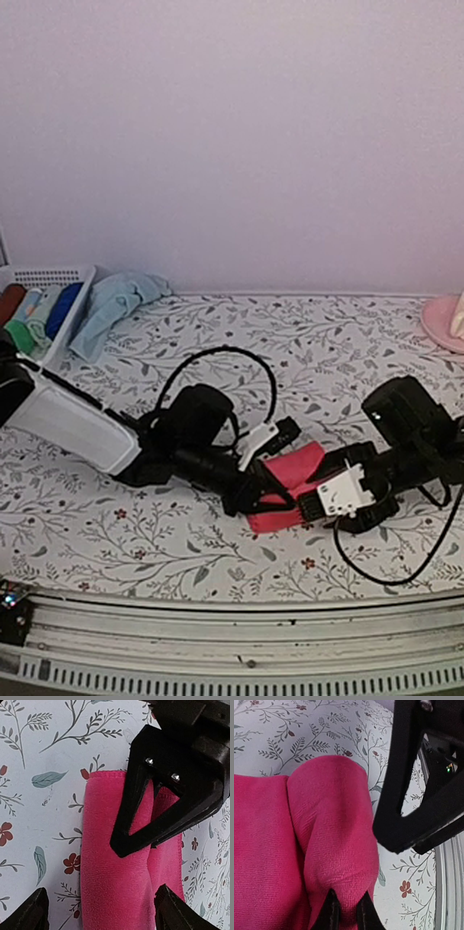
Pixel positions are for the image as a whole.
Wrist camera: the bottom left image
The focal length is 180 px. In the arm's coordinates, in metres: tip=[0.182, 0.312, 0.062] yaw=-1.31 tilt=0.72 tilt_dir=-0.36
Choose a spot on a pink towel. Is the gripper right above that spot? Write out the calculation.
Pink towel: pixel (109, 874)
Where the gripper would land: (77, 879)
Offset right in the picture ≈ 0.015 m
Offset up in the picture ≈ 0.007 m
Picture right, in the arm's axes = (cos(yaw), sin(yaw)) = (cos(-1.31), sin(-1.31)) = (0.258, -0.966)
Picture up, in the arm's axes = (-sin(yaw), cos(yaw)) = (0.966, 0.258)
Move = offset right × picture right + offset up × picture up = 0.015 × (0.258, -0.966) + 0.007 × (0.966, 0.258) = (0.011, -0.013) m
New position = tip + move = (0.182, 0.312) + (0.011, -0.013) = (0.193, 0.299) m
Length of the move = √(0.011² + (-0.013)²) = 0.017 m
Lined up (within 0.02 m)? 0.017 < 0.02, so yes
